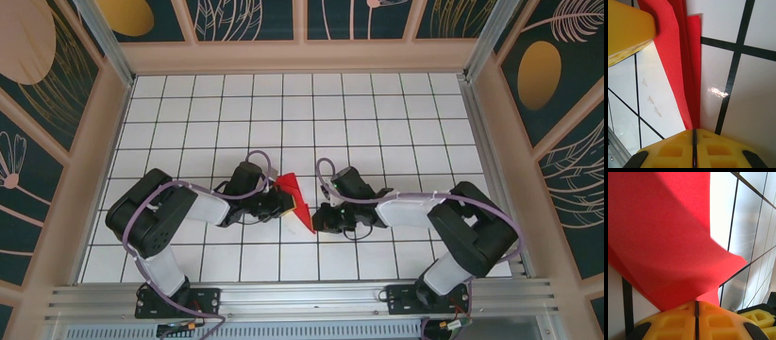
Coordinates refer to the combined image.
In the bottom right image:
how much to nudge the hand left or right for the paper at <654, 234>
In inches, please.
0.8 inches left

